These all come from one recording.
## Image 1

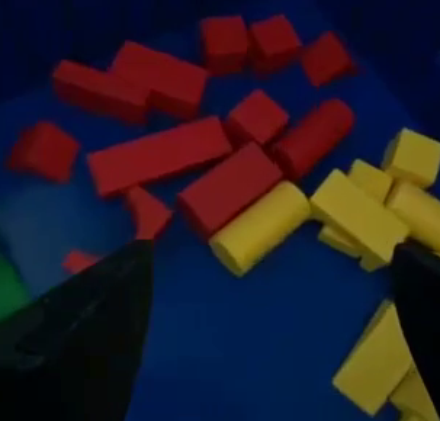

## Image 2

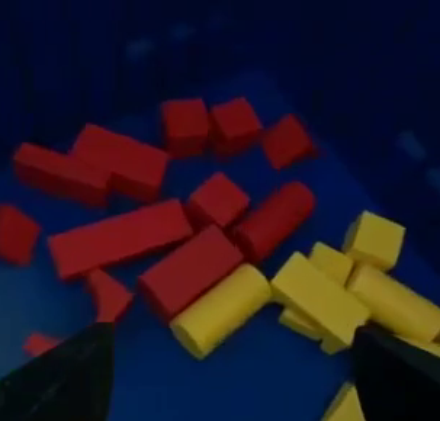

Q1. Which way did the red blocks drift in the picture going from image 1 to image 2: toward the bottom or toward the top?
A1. toward the bottom

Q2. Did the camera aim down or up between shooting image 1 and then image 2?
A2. up

